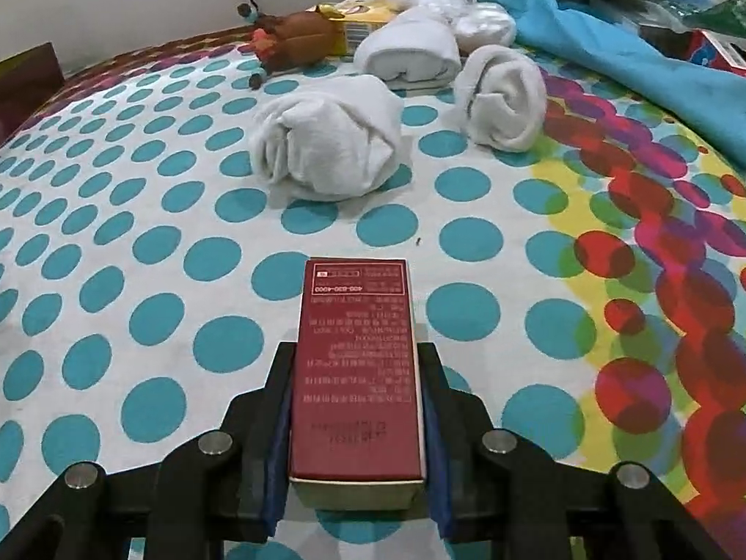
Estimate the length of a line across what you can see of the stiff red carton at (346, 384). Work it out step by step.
Actual size ≈ 2.8 cm
Opposite edges: (292, 384), (421, 384)
Apparent size = 421 - 292 = 129 px
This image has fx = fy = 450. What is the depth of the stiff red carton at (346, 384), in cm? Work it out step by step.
Depth = focal length × actual size / apparent size = 450 × 2.8 / 129 = 9.8 cm
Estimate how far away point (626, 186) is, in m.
0.180
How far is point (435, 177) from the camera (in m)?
0.198
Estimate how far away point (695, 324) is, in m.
0.124
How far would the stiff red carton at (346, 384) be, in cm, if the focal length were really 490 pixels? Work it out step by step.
Depth = focal length × actual size / apparent size = 490 × 2.8 / 129 = 10.6 cm
